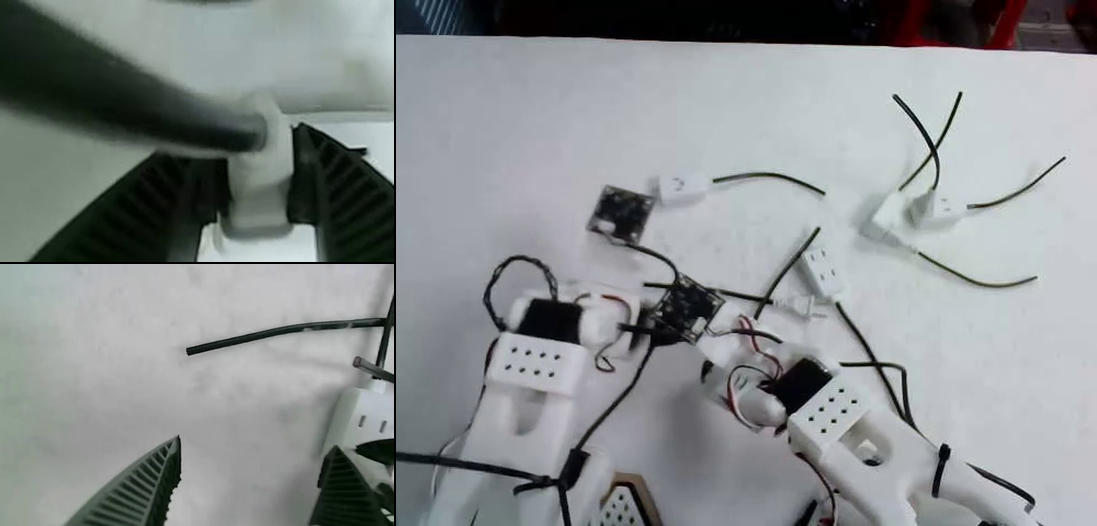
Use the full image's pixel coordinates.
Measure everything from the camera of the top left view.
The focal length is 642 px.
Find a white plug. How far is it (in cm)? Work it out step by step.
Location: (256, 206)
Edges: (227, 166), (293, 167)
Size in the image = sqrt((293 - 227)**2 + (167 - 166)**2) = 66 px
Actual size ~ 1.3 cm
Distance = focal length * actual size / size in the image = 642 * 1.3 / 66 = 12.6 cm
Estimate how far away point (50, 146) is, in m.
0.133
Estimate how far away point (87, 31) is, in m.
0.131
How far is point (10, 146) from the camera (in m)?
0.132
